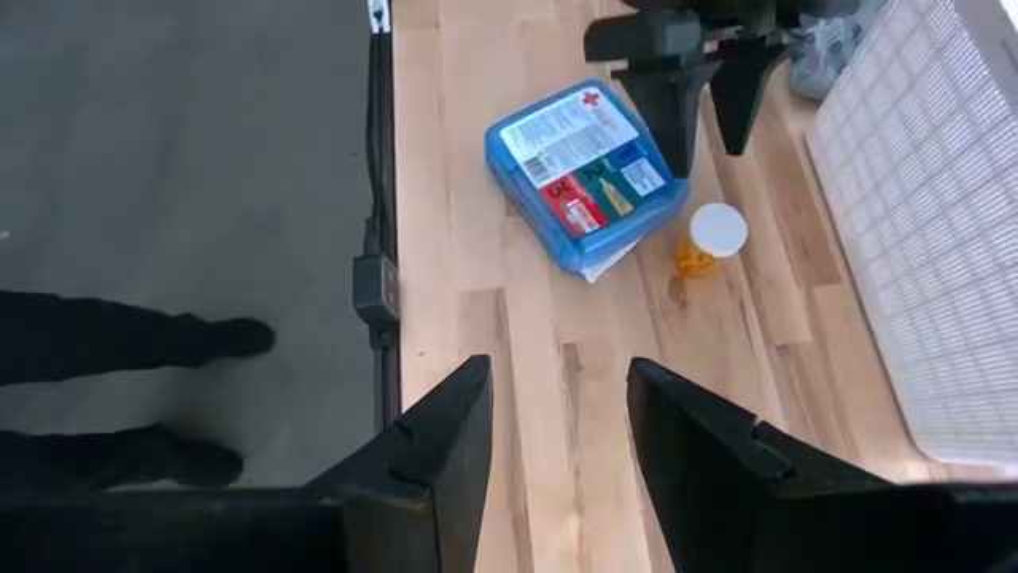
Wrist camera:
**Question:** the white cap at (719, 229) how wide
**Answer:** 1.8in

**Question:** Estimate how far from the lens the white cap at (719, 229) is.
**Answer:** 16.3in

